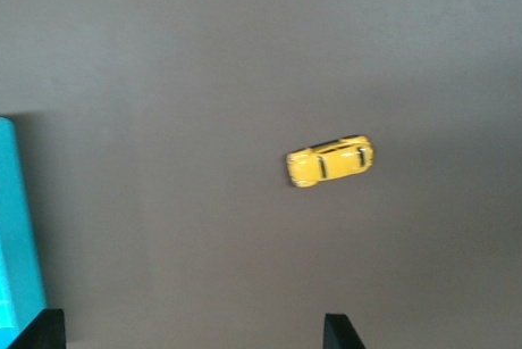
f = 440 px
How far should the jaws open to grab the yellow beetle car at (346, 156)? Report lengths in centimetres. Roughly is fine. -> 5
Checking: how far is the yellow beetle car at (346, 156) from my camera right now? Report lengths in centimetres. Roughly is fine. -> 54
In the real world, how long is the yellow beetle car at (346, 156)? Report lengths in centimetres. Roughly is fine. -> 11
